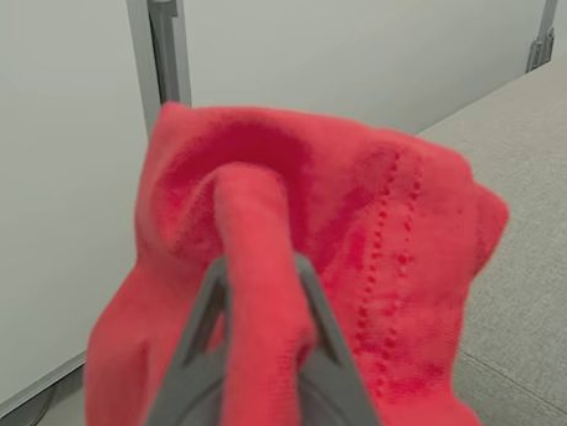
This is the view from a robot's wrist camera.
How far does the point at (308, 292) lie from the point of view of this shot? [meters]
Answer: 0.087 meters
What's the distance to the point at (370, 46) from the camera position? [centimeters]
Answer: 102.1 centimeters
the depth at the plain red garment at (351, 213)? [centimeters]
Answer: 10.2 centimeters
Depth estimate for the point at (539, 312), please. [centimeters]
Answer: 43.9 centimeters
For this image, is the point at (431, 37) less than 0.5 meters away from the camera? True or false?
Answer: False
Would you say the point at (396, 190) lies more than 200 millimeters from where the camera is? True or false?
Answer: False
